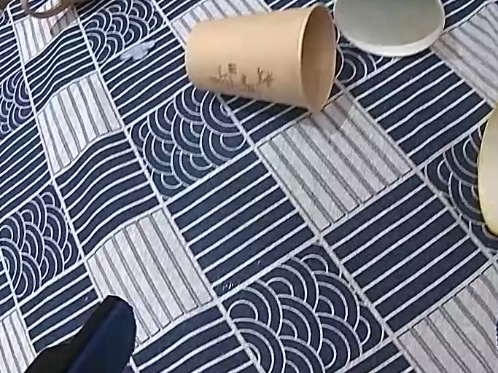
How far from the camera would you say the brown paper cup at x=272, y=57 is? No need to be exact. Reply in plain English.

The estimated depth of the brown paper cup at x=272, y=57 from the camera is 25 centimetres.

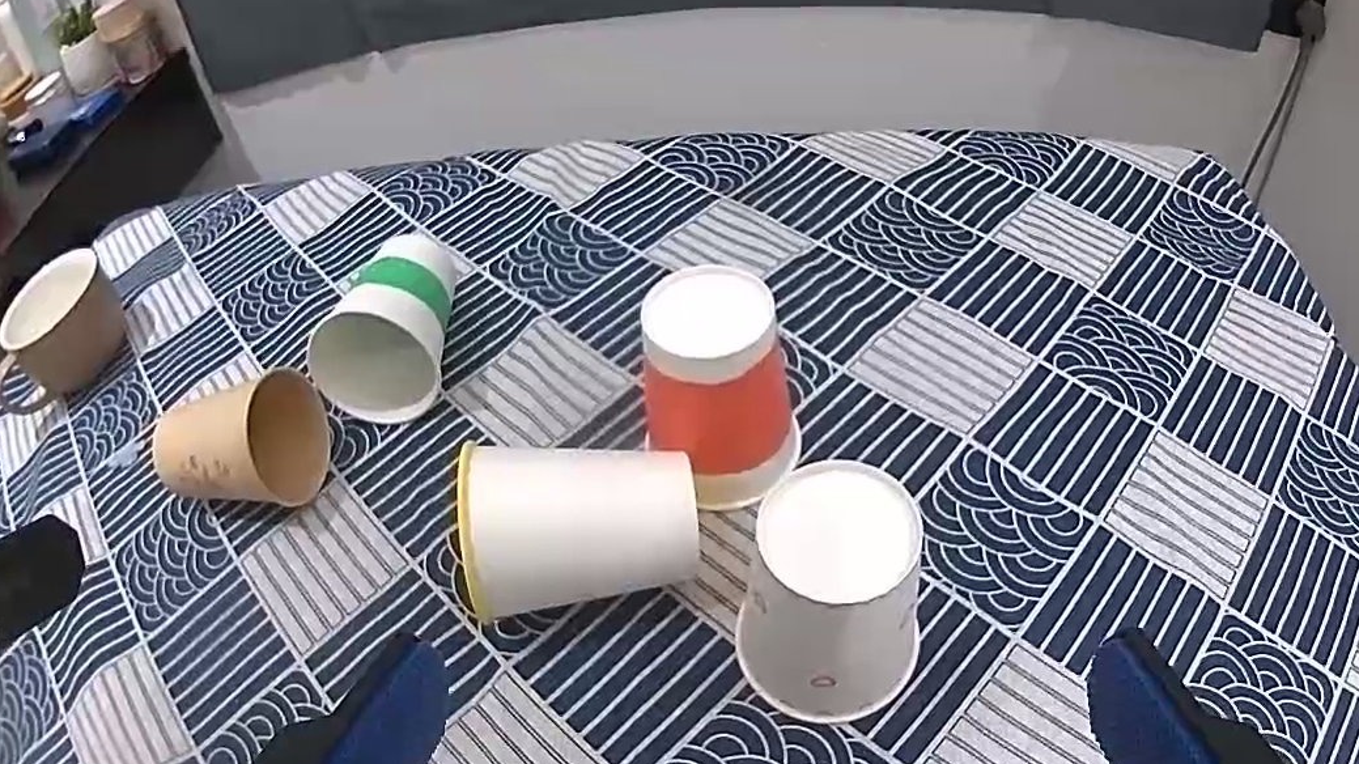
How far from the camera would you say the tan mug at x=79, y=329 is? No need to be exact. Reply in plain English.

The estimated depth of the tan mug at x=79, y=329 from the camera is 39 centimetres.

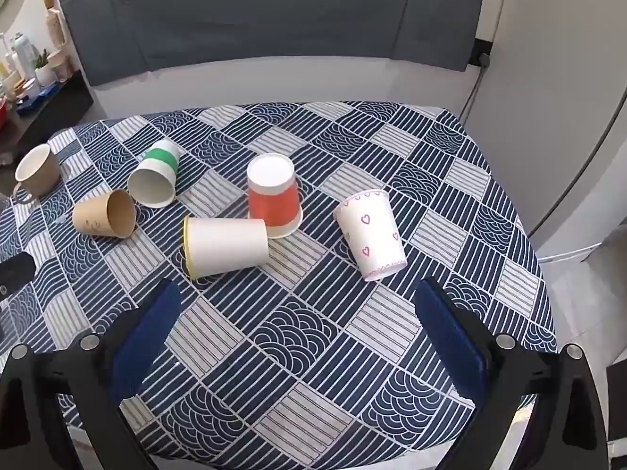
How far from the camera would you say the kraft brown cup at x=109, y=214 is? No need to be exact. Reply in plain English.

The estimated depth of the kraft brown cup at x=109, y=214 from the camera is 34 centimetres.

